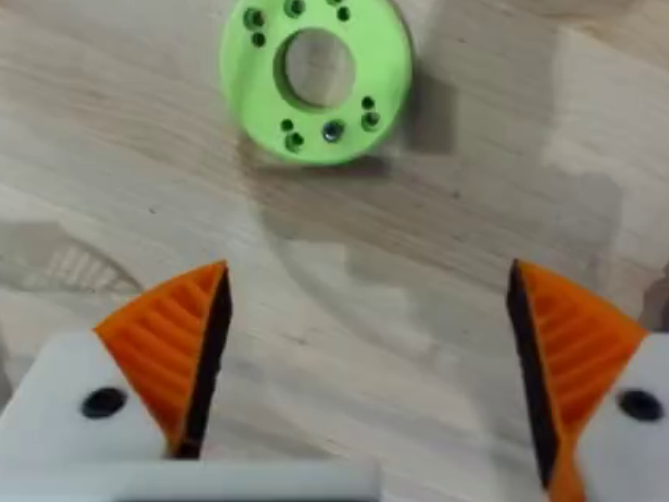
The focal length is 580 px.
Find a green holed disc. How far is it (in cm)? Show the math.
Pixel: (294, 2)
Edges: (221, 68), (411, 68)
Span in pixels = 411 - 221 = 190 px
True span ~ 8.7 cm
Distance = focal length * true span / span in pixels = 580 * 8.7 / 190 = 26.6 cm
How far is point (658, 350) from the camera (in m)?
0.113
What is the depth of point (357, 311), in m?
0.334
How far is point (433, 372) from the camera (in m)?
0.346
